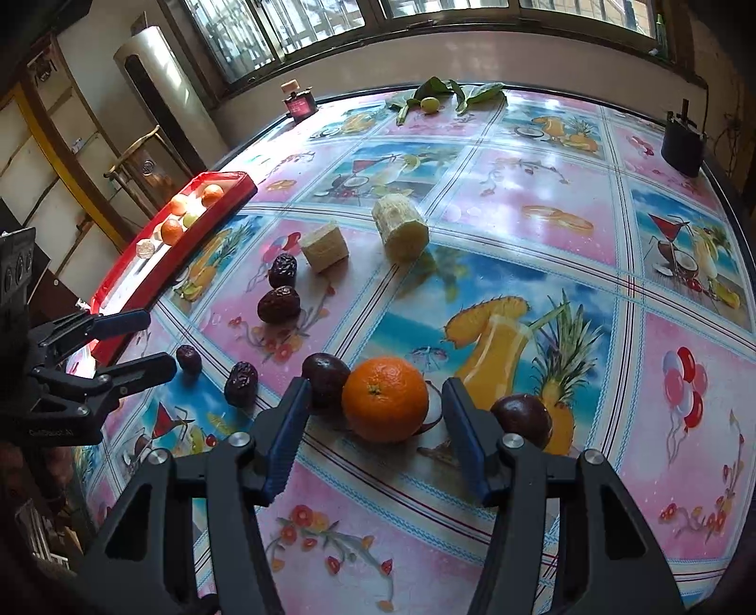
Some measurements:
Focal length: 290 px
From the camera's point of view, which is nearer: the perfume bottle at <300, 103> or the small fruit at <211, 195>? That's the small fruit.
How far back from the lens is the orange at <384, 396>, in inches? About 4.1 inches.
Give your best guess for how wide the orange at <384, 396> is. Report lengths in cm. I'd put it at 3.4 centimeters.
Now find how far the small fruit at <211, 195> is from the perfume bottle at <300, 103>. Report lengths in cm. Looks like 30.9 centimeters.
